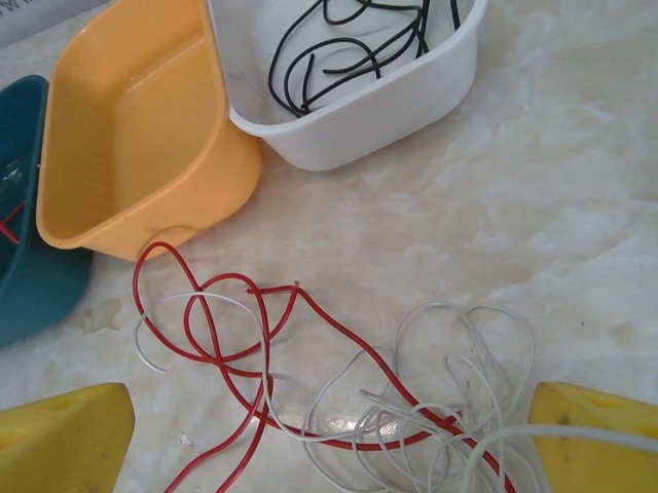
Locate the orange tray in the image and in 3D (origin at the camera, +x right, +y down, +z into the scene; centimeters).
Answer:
(134, 134), at (-18.4, -11.0, 37.9)

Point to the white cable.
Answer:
[463, 354]

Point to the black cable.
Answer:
[341, 40]

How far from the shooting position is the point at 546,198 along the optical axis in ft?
0.71

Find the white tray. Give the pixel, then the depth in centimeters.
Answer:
(411, 118), 24.1 centimeters

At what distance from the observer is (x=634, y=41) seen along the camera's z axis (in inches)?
9.16

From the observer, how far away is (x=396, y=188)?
25.6 cm

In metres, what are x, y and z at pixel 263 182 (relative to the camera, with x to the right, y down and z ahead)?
(-0.049, -0.051, 0.300)

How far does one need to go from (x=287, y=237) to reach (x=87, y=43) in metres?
0.28

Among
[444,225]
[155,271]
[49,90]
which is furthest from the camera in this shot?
[49,90]

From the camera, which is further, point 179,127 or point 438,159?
point 179,127

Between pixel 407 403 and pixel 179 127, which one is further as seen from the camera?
pixel 179 127

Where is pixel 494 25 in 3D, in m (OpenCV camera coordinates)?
(0.113, -0.155, 0.275)

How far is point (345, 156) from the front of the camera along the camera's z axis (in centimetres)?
25.9

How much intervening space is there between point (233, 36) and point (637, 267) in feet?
1.03

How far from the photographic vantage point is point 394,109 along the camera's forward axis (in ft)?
0.74

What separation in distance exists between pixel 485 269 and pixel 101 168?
0.32 m

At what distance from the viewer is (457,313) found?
0.21 m

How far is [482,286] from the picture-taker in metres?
0.21

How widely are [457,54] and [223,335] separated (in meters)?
0.21

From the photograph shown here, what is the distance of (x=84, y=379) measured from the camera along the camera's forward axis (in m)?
0.29

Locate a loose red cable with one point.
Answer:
(265,320)
